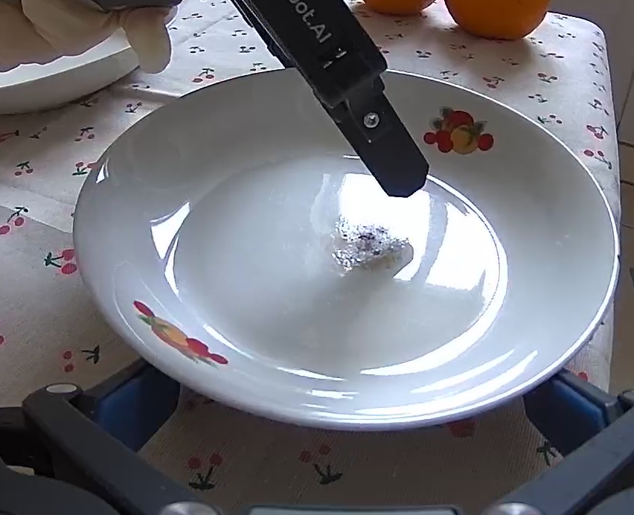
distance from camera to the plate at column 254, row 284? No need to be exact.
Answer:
Approximately 0.17 m.
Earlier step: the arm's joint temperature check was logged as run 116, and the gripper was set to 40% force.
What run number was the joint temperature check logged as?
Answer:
Run 116
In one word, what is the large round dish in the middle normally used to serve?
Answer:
Food
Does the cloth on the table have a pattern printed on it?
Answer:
Yes, small cherries
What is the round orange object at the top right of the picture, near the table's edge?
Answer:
An orange fruit
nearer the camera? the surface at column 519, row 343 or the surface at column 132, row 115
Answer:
Pretty sure it's the surface at column 519, row 343.
